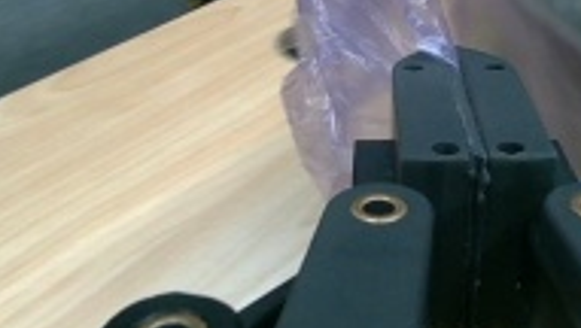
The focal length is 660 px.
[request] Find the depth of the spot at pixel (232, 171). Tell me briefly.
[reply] About 34.5 centimetres from the camera.
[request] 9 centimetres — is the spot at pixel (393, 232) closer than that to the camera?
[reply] yes
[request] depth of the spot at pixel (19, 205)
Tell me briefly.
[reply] That's 32.9 centimetres.
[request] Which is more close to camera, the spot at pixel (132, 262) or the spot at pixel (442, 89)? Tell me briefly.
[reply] The spot at pixel (442, 89) is in front.
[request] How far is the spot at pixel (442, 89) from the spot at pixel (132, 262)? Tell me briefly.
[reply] Around 23.1 centimetres.
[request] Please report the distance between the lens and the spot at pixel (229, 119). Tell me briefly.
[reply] I'd estimate 37.6 centimetres.
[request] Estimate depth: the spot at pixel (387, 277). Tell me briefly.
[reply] Close to 6.3 centimetres.
